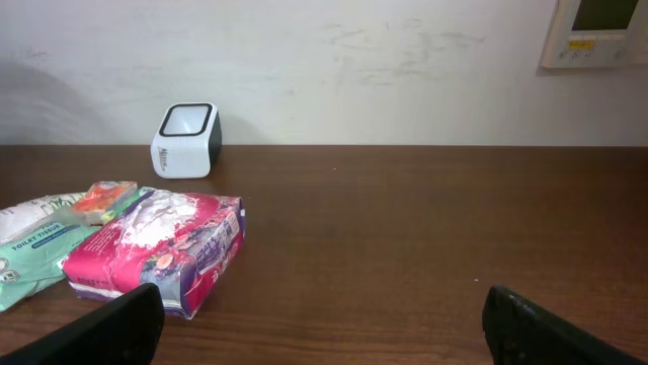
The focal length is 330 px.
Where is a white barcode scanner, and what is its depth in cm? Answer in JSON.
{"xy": [187, 141], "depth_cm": 50.2}
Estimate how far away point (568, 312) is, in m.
0.290
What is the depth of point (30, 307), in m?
0.307
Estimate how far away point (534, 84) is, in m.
0.560
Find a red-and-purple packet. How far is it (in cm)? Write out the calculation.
Position in the image: (167, 244)
Edges: (92, 234), (229, 261)
Span in the image = √((229 - 92)² + (261 - 234)²) = 140 px
True span ≈ 12.9 cm
Distance = focal length × true span / span in the image = 330 × 12.9 / 140 = 30.4 cm
